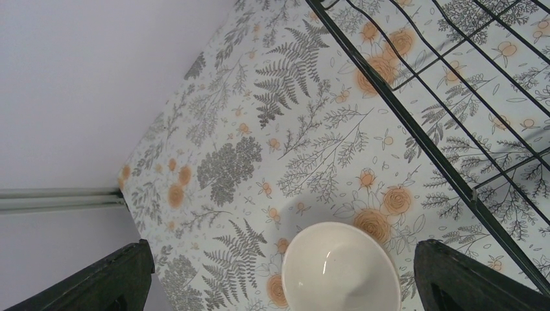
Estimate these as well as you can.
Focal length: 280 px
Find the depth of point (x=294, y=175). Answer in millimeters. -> Looks like 364 millimeters.
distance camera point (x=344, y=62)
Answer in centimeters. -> The depth is 34.3 centimeters.
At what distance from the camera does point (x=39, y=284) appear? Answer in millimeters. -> Maybe 414 millimeters.
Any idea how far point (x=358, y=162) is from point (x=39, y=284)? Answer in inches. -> 19.3 inches
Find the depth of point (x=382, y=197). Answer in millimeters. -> The camera is 305 millimeters from point (x=382, y=197).
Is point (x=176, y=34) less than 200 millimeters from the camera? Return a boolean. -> false
